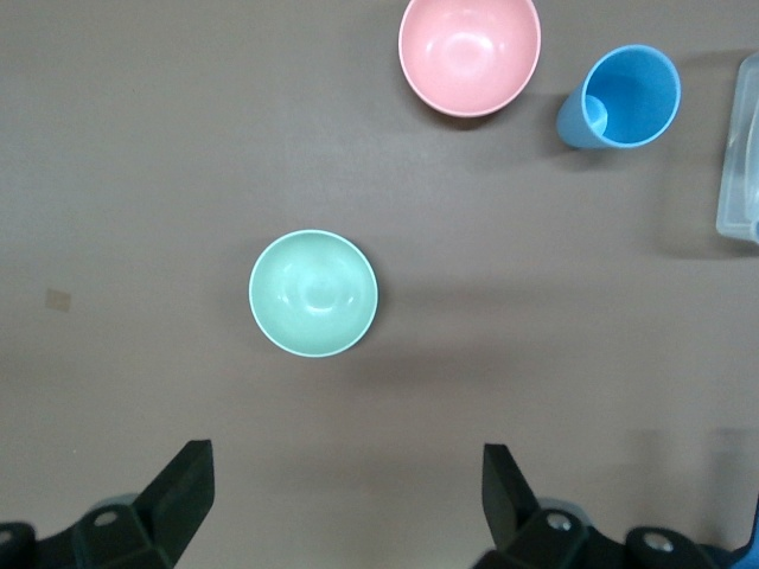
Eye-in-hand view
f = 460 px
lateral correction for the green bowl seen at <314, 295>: left
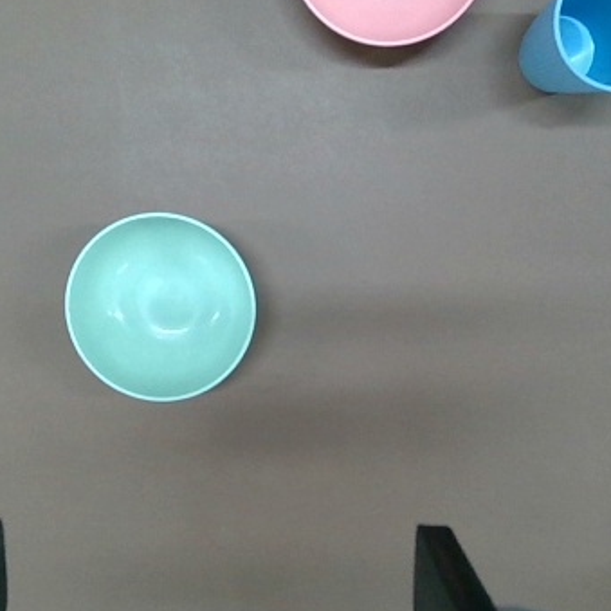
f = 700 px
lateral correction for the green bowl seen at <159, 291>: left
